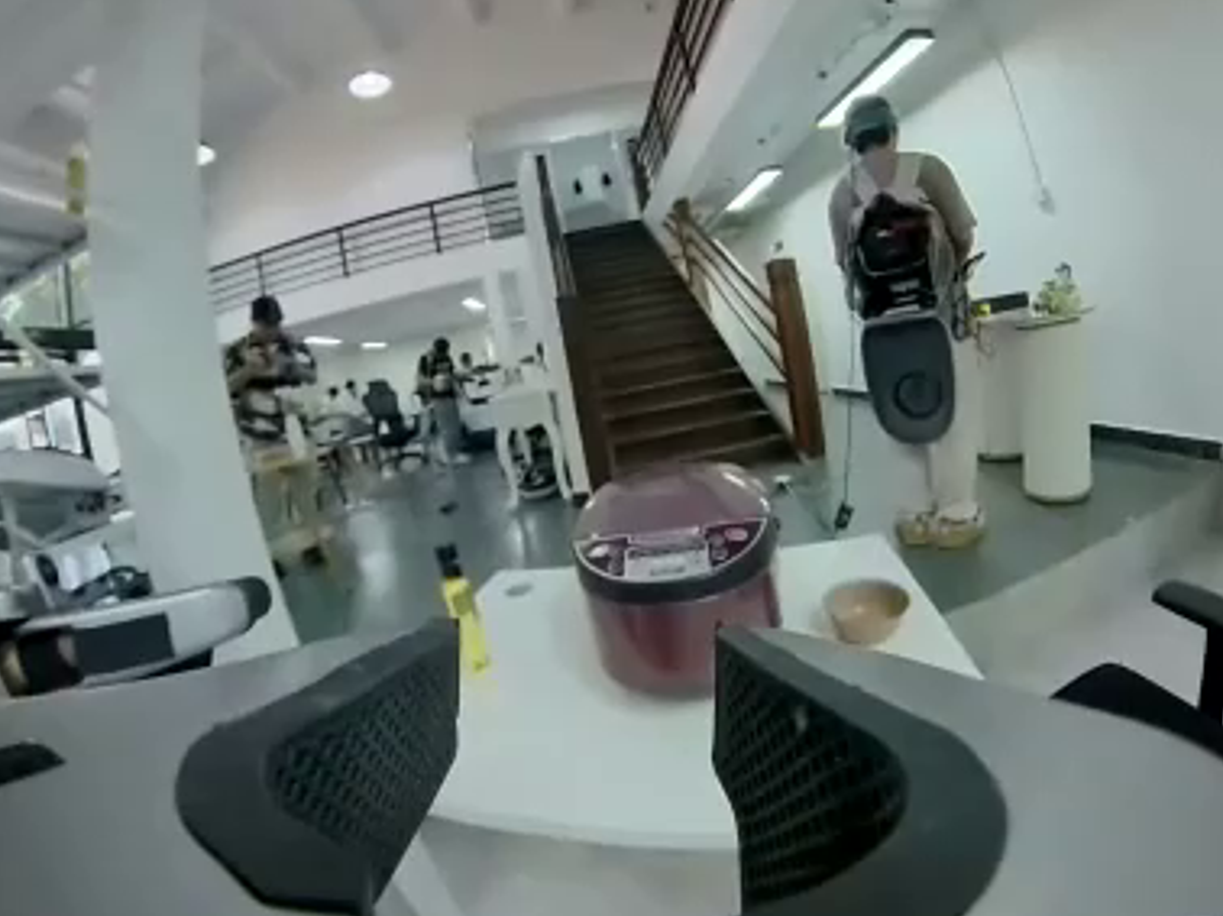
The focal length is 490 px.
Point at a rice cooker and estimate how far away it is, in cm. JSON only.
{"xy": [674, 548], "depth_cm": 49.7}
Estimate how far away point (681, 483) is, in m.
0.64
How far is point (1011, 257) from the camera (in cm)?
224.6
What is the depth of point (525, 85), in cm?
670.9
